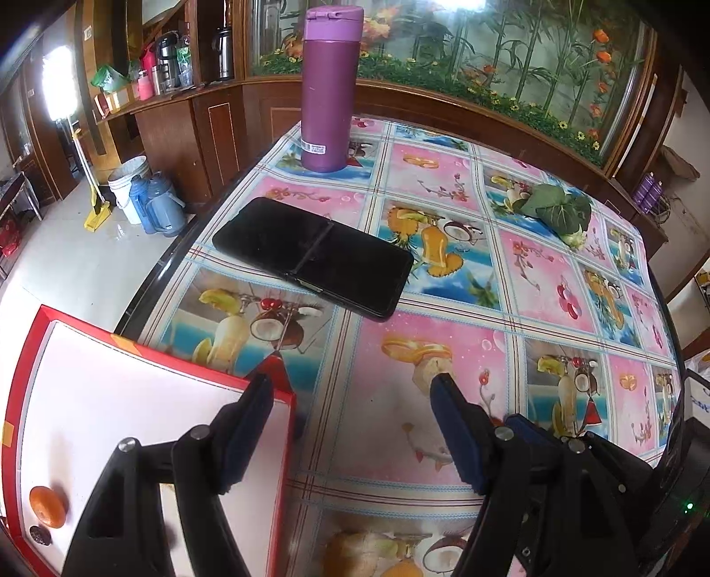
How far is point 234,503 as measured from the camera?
119mm

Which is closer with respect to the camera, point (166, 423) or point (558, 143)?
point (166, 423)

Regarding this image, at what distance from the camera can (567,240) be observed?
11.56 inches

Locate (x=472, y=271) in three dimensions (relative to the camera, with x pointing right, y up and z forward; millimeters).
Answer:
(118, 34, 245)

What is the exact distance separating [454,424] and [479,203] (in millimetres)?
320

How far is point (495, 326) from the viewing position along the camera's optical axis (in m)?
0.21

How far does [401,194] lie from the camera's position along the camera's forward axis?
0.30 metres

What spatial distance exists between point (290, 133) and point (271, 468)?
41.8 centimetres

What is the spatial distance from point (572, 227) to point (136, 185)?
1724 mm

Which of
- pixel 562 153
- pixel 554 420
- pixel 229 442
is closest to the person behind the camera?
pixel 229 442

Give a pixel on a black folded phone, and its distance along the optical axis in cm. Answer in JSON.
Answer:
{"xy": [315, 258], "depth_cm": 21.7}

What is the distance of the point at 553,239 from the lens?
0.30 meters

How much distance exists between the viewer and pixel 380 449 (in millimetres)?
155

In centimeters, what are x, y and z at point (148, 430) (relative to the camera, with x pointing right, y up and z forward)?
(-13.2, -8.1, 12.8)

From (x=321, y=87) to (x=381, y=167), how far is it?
0.14 m

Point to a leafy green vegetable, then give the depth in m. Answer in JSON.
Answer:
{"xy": [559, 213], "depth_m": 0.286}

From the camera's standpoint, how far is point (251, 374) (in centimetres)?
17.4

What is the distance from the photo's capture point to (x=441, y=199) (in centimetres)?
30.7

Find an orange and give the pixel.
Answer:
(47, 506)

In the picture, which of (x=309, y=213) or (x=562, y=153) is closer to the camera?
(x=309, y=213)

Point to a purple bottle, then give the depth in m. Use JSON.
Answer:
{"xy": [329, 89], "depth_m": 0.229}
